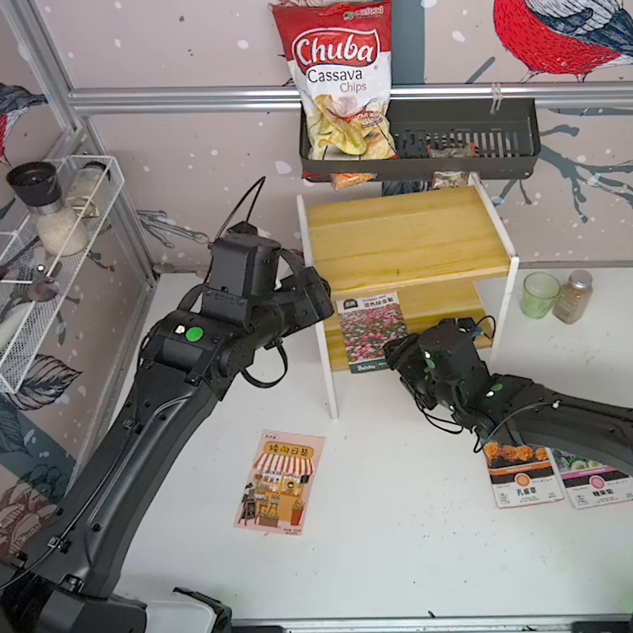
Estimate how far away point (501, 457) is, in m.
0.940
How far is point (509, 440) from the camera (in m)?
0.653
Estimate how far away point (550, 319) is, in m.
1.141
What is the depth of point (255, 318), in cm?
56.8
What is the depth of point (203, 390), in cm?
47.1
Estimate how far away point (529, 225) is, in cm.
121.8
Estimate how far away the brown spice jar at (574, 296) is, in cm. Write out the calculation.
Edges: (561, 321), (586, 271)
Actual size: about 11.4 cm
Size in pixels = sqrt((586 - 561)^2 + (321 - 271)^2) = 56 px
Focal length: about 540 px
Depth = focal length * actual size / size in pixels = 540 * 11.4 / 56 = 109.9 cm
